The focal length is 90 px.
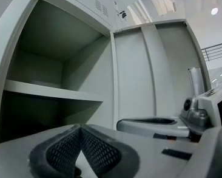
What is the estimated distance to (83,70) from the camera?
377 millimetres

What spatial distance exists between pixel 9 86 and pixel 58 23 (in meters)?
0.249

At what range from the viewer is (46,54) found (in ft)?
1.277

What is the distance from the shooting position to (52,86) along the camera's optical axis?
45.9cm

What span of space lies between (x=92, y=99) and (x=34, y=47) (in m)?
0.388

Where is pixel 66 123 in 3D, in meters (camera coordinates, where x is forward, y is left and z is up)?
(0.399, 0.206, -0.172)

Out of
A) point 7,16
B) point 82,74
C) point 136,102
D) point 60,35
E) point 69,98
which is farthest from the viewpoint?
point 82,74

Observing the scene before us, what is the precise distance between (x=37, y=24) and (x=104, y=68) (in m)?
0.282

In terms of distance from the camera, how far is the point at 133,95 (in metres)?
0.250

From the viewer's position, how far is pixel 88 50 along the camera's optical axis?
1.226ft

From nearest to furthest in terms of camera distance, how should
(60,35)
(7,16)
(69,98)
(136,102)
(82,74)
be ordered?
(7,16)
(69,98)
(136,102)
(60,35)
(82,74)

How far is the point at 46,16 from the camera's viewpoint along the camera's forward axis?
0.178 m

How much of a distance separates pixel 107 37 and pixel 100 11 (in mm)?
96

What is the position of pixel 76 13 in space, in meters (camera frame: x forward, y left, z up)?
(0.186, 0.077, 0.202)

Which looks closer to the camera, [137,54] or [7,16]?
[7,16]

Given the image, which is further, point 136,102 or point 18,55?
point 18,55

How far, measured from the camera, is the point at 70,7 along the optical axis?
0.164m

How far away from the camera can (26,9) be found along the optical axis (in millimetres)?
79

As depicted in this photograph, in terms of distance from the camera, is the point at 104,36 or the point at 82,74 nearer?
the point at 104,36

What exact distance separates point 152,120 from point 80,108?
0.872 feet

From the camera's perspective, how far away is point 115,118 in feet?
0.801

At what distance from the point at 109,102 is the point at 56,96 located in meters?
0.157

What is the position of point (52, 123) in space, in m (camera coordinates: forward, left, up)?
(0.444, 0.324, -0.209)
